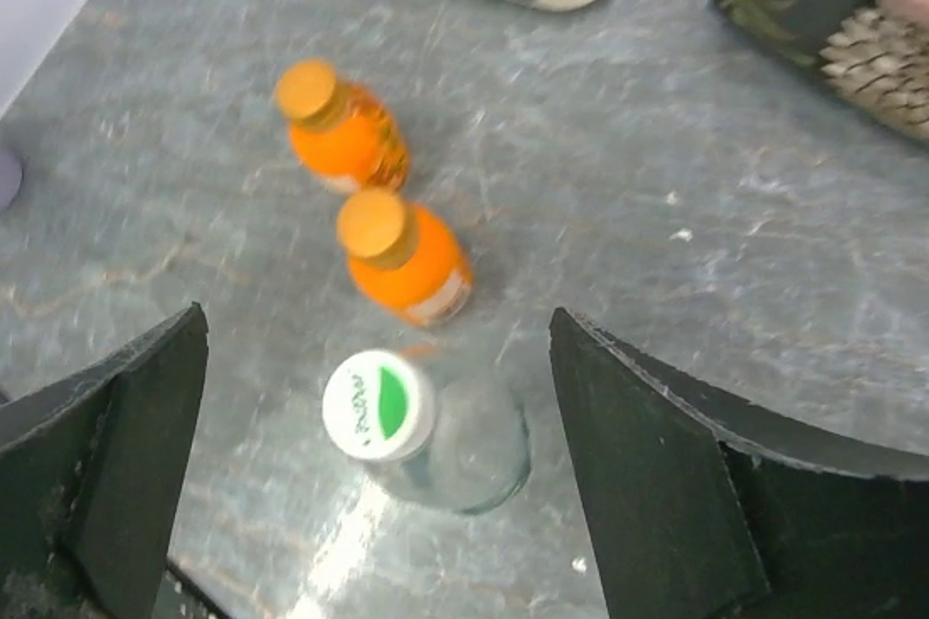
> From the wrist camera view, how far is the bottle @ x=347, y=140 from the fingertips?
around 26.9 cm
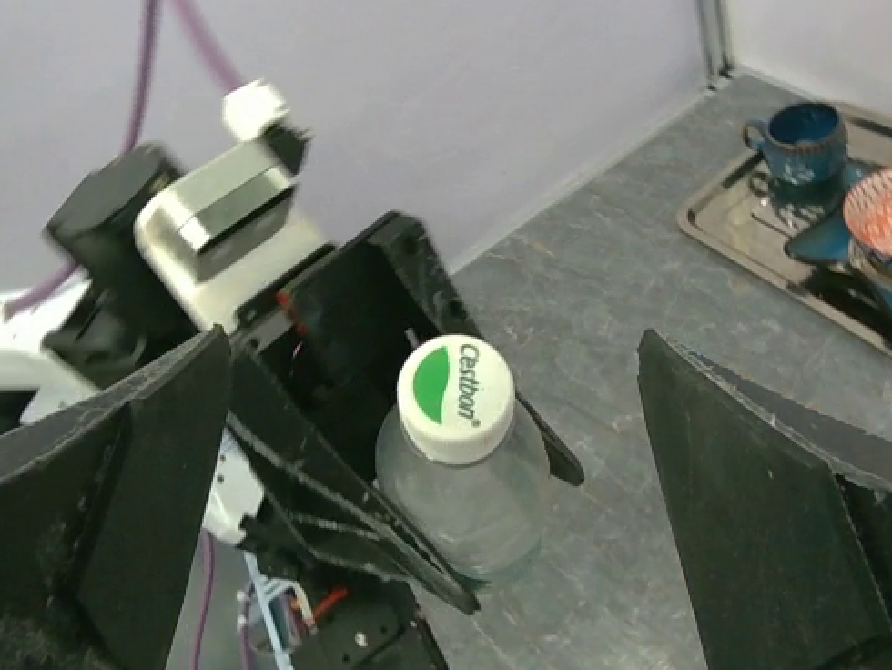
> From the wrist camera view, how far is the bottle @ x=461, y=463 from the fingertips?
around 6.5 cm
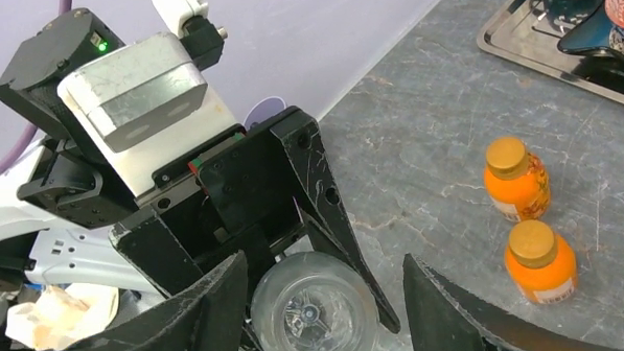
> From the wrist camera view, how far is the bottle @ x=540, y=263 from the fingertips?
around 29.2 cm
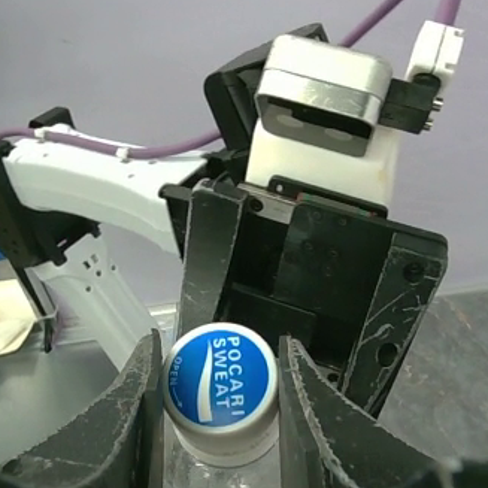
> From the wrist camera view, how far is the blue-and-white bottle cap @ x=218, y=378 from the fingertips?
around 1.7 cm
